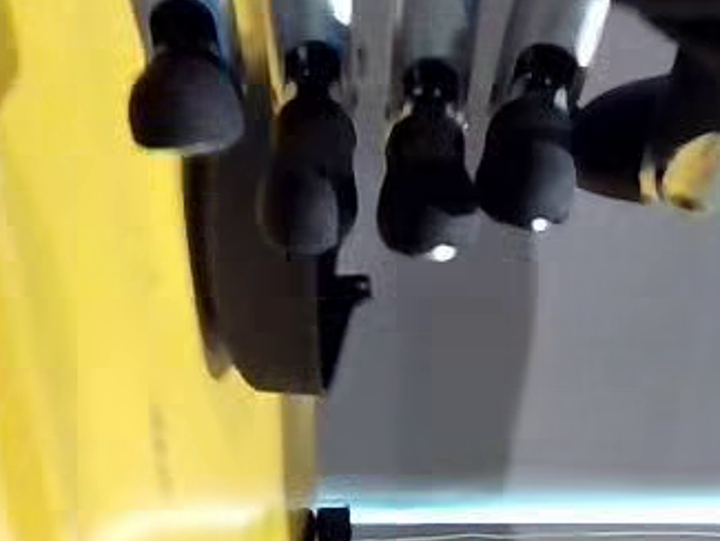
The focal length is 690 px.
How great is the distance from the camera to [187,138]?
11.9 centimetres

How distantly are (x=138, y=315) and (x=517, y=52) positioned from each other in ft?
0.464

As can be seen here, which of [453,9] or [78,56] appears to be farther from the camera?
[78,56]

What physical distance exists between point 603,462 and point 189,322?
690mm

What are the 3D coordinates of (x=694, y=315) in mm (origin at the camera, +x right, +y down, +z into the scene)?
(376, 51, 767)

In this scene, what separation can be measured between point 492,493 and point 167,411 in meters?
0.674

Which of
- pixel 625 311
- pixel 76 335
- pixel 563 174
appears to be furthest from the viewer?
pixel 625 311

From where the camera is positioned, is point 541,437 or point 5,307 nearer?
point 5,307

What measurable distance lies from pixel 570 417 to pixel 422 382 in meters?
0.180

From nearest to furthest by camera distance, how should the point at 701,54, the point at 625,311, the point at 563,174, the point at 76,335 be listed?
the point at 701,54
the point at 563,174
the point at 76,335
the point at 625,311

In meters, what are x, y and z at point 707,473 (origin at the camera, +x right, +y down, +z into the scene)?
(0.417, 0.244, 0.811)

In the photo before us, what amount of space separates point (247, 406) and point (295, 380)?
3.45 inches

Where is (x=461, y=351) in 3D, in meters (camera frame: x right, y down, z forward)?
(0.117, 0.093, 0.787)

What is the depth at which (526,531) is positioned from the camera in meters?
0.836

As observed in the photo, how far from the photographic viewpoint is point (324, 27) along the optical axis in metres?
0.135

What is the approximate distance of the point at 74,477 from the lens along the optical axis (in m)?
0.165

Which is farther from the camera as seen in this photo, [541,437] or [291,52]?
[541,437]

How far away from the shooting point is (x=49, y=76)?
161 mm

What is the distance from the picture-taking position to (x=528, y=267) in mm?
761

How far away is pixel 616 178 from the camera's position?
0.117 metres

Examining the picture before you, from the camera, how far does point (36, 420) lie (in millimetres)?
154

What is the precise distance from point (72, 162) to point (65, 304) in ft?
0.113

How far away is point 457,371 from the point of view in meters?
0.793
